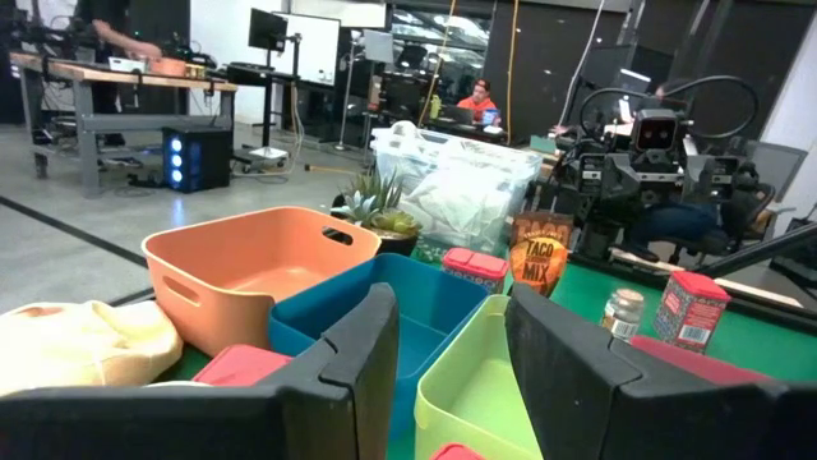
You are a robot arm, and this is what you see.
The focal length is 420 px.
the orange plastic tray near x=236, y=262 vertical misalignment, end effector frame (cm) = down by 13.1
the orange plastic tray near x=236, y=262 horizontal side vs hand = left
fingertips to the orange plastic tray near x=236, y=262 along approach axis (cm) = 32.3
